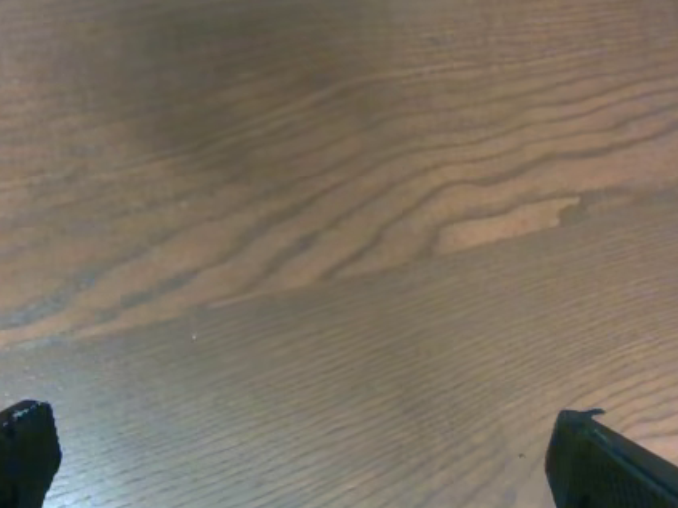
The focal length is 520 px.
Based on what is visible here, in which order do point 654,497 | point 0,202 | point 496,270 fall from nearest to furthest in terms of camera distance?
point 654,497, point 0,202, point 496,270

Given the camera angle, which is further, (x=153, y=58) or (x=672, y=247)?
(x=672, y=247)

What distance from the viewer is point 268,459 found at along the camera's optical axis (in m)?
0.291

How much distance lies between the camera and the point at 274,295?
0.301 m

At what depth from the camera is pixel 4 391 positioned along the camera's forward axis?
0.248 metres

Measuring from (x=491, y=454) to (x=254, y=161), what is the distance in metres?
0.237

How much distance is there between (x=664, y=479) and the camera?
0.233 ft

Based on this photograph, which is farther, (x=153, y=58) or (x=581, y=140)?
(x=581, y=140)

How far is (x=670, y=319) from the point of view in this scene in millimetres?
400

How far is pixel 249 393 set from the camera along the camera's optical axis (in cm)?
29.0

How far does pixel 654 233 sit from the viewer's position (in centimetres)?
40.4

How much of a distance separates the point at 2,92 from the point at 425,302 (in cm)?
27.0

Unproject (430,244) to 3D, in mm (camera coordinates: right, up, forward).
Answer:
(57, 6, 339)

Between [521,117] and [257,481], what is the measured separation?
0.964 feet

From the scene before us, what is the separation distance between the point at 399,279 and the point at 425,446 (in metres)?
0.104

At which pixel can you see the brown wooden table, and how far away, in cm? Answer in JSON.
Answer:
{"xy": [266, 212], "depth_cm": 30.4}

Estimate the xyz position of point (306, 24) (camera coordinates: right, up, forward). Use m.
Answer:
(-0.021, 0.143, 0.324)

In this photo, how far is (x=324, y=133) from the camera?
1.053 ft
